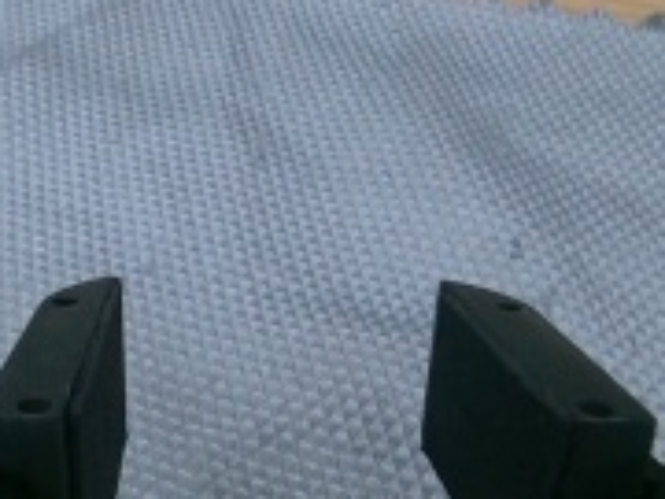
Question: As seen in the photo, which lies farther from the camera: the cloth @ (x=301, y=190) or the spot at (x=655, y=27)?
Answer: spot at (x=655, y=27)

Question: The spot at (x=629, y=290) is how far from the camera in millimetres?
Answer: 167

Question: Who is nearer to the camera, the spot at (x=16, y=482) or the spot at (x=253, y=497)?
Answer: spot at (x=16, y=482)

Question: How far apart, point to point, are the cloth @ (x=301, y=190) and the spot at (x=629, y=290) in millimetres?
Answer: 68

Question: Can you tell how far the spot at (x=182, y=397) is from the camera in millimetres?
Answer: 143

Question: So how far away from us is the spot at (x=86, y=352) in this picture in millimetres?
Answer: 83

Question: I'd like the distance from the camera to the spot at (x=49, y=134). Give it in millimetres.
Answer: 176

